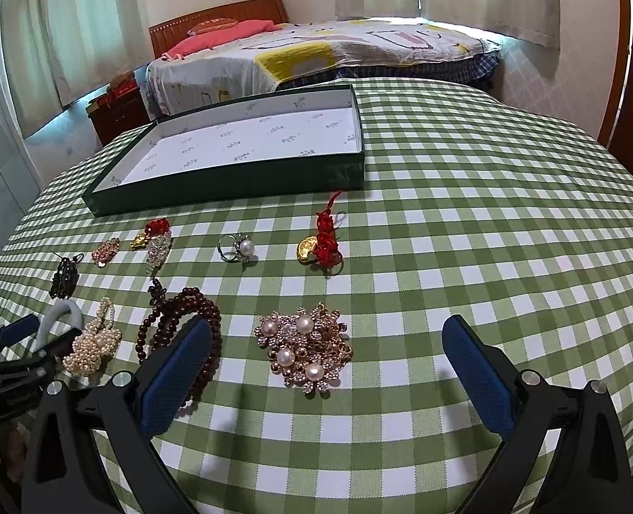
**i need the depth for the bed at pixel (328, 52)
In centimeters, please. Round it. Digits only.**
59

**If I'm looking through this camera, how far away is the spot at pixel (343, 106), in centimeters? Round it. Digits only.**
36

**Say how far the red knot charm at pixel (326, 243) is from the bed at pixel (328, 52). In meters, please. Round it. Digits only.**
0.66

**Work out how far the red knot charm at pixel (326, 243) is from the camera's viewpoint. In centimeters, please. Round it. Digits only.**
18

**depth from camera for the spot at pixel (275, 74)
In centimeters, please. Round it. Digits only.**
55

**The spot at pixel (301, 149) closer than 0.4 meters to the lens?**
yep

